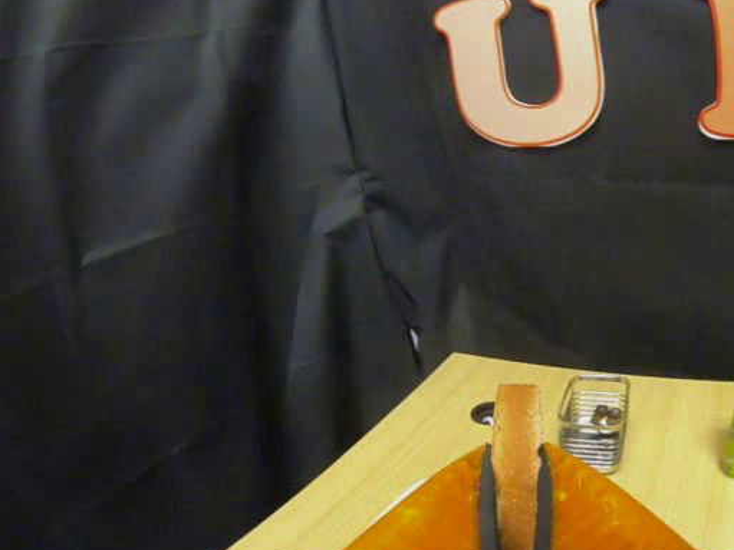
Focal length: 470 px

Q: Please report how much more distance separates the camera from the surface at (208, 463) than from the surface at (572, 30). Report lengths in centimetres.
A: 21.5
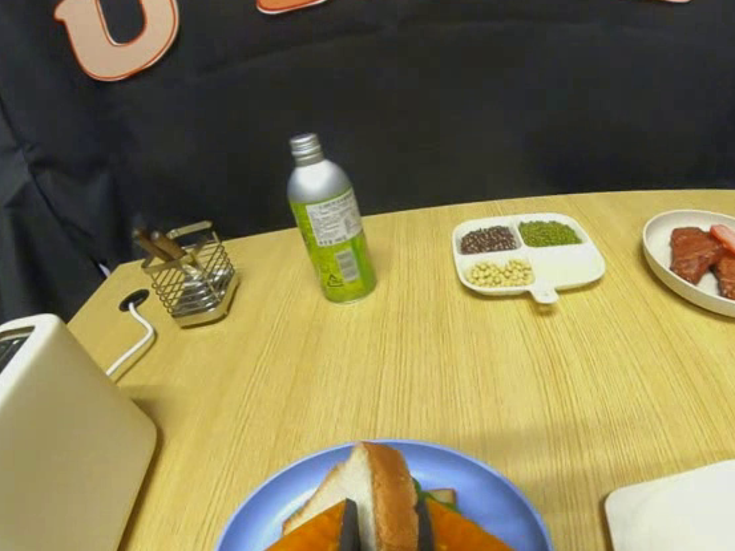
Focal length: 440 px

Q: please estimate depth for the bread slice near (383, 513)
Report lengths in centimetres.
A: 11.1
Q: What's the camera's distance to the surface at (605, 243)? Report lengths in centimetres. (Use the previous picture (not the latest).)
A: 69.6
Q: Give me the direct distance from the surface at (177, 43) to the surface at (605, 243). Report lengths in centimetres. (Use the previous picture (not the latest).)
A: 84.4
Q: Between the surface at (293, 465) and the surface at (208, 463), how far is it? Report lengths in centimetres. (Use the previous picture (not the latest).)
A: 20.5
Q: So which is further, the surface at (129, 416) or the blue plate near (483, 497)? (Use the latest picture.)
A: surface at (129, 416)
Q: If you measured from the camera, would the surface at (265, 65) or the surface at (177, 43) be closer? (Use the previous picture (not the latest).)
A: surface at (177, 43)
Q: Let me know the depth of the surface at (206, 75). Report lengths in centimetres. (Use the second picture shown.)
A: 65.0
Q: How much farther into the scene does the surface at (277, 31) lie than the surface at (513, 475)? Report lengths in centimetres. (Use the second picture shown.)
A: 32.6
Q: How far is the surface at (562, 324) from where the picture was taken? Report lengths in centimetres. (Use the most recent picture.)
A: 38.5
